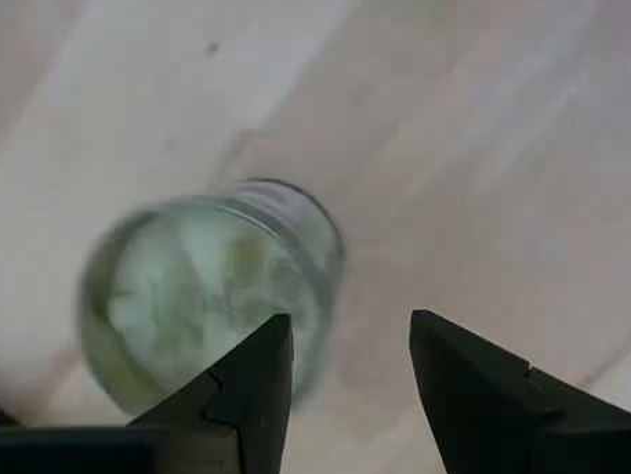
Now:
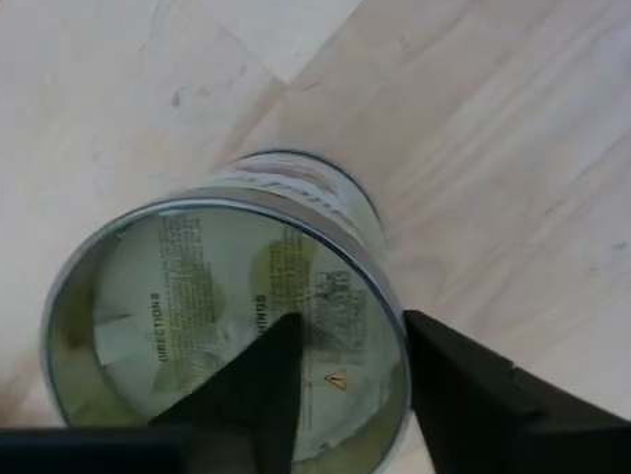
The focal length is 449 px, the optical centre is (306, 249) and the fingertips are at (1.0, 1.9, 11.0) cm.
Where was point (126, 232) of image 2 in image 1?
[137, 228]
